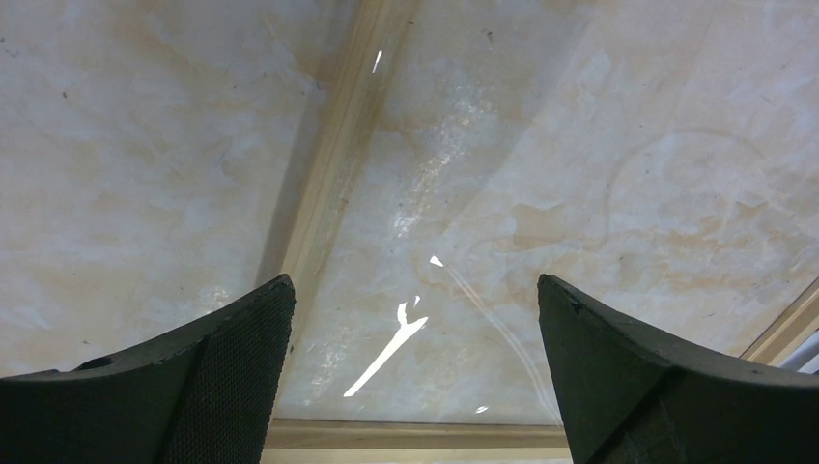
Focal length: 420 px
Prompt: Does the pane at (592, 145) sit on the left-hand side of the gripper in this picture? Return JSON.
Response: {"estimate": false}

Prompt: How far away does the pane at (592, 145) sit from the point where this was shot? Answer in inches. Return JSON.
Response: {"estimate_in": 8.0}

